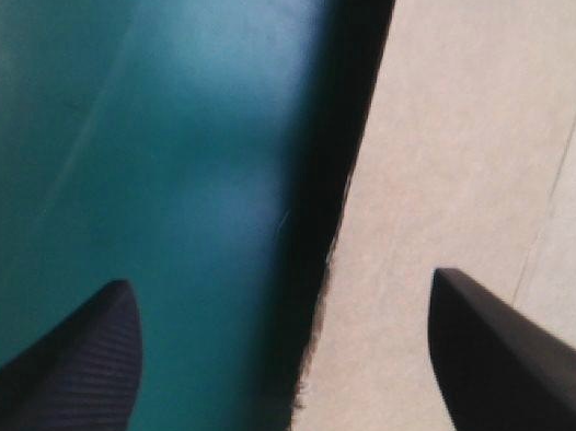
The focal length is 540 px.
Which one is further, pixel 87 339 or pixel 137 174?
pixel 137 174

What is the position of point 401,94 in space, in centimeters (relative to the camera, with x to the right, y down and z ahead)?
(3.7, -4.0, 17.6)

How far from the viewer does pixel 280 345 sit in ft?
0.691

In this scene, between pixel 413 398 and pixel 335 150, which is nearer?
pixel 335 150

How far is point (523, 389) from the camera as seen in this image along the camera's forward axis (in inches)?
3.20

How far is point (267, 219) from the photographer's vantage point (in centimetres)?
19.1

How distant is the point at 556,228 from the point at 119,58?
0.178 metres

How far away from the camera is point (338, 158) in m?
0.190

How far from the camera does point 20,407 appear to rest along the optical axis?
73 millimetres

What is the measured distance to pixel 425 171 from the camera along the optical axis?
191 millimetres

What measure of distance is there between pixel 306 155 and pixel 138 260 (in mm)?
67

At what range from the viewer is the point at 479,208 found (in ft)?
0.677

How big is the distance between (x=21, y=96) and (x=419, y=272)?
0.483 ft

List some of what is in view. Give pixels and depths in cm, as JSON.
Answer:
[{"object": "box", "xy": [480, 156], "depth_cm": 19.8}]

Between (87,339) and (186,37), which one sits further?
(186,37)

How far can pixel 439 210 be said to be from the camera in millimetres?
199

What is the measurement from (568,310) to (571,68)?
0.341 ft

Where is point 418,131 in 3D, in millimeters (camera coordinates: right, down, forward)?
(45, -29, 184)
